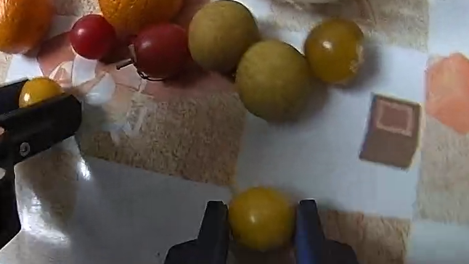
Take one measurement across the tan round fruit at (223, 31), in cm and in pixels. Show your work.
Physical span ≈ 2.7 cm
Edges: (197, 64), (243, 6)
Apparent span = √((243 - 197)² + (64 - 6)²) = 74 px
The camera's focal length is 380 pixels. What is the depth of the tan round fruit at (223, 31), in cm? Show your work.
Distance = focal length · physical span / apparent span = 380 · 2.7 / 74 = 13.9 cm
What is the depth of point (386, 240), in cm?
12.4
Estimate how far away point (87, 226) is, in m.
0.14
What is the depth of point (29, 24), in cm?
15.0
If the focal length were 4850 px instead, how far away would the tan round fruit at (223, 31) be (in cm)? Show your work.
Distance = focal length · physical span / apparent span = 4850 · 2.7 / 74 = 177.0 cm
